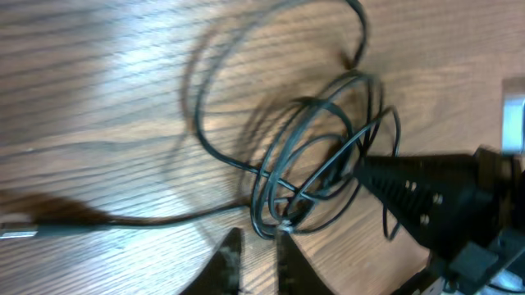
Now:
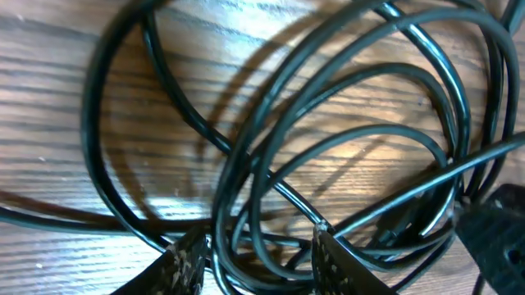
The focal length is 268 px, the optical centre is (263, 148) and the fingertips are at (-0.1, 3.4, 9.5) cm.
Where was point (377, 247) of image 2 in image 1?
[324, 191]
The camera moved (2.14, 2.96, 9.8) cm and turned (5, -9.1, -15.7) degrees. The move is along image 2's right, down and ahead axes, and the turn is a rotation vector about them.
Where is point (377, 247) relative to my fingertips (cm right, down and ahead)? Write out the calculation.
In image 1: (324, 191)
Lens distortion: small
Without the rotation = (324, 191) rotated by (-5, 9.1, 15.7) degrees = (354, 240)
Shift in x = 354 - 377 = -23 px
Pixels from centre = 354 - 263 = 91 px
Depth = (focal length * move right - pixels from centre * move ahead) / shift = (268 * 2.14 - 91 * 9.8) / (-23) = (573.52 - 891.8) / (-23) = -318.28 / (-23) = 13.8 cm
Right of the camera ~ 6.0 cm
Down from the camera ~ 5.2 cm
Offset = (right, down, depth) - fingertips = (6.0, 5.2, 13.8) - (-0.1, 3.4, 9.5) = (6.1, 1.8, 4.3) cm
Between the fingers? no
